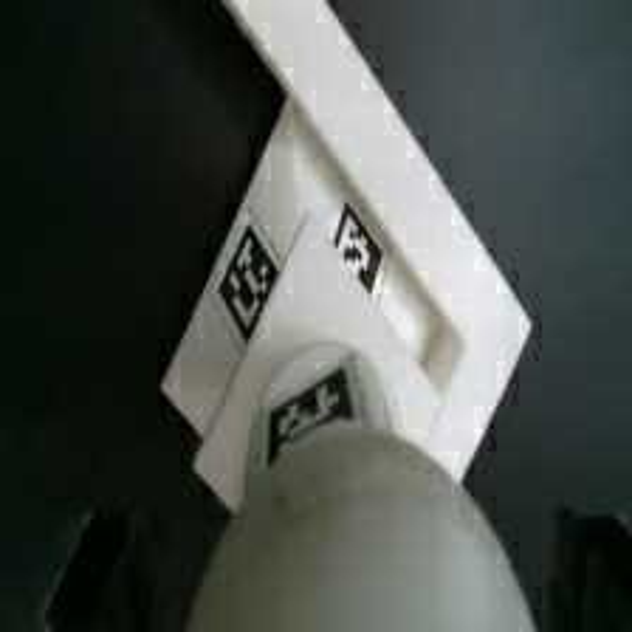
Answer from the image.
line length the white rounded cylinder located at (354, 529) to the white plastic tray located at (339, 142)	0.11 metres
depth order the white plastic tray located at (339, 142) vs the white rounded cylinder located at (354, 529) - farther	the white plastic tray
